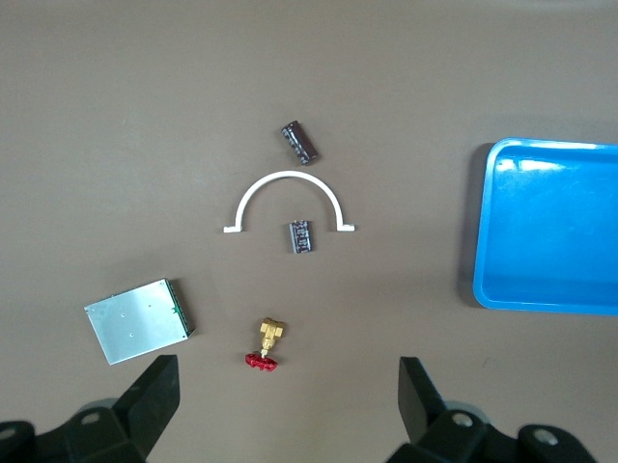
How far in front of the end effector tip, along its axis, is the small dark component located at <293, 130>?
40.4 centimetres
In the gripper's own coordinates, how far up or down is the small dark component located at <293, 130> from its approach axis?
Up by 18.2 centimetres
